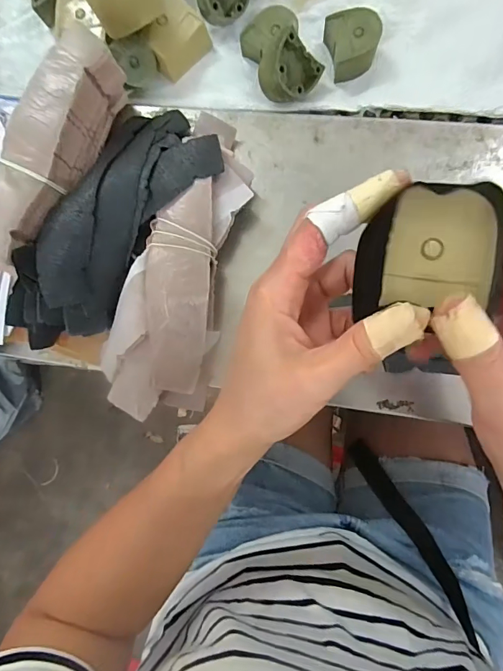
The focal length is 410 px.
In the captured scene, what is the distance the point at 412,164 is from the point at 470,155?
0.144 ft

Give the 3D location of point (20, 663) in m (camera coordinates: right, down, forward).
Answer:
(-0.123, 0.175, 0.210)

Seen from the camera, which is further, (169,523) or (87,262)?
(87,262)

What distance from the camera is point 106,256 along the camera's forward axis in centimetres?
31.0

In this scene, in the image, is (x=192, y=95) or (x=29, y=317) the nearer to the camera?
(x=29, y=317)

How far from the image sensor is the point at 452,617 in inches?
13.66

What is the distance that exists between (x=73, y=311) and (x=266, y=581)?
0.859ft

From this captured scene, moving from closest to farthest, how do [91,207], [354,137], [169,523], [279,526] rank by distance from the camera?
[169,523] → [91,207] → [354,137] → [279,526]

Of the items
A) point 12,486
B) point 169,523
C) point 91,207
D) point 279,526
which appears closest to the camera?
point 169,523

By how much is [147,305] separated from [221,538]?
0.255m

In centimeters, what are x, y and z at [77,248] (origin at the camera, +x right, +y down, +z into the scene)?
(-12.7, -6.3, 29.7)

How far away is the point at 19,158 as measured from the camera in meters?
0.287

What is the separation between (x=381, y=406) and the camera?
30.9 centimetres

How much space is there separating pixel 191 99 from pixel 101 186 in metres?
0.134

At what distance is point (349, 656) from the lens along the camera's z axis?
232mm

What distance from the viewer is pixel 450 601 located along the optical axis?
1.147 ft

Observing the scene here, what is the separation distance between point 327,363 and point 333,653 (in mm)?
179

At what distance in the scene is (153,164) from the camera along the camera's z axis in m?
0.307

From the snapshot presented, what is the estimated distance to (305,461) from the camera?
45.3cm

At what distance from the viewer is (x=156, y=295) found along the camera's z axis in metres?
0.296

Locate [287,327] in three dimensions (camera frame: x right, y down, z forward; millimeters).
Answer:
(17, -3, 191)

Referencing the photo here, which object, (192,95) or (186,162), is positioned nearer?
(186,162)

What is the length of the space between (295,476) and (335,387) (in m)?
0.298
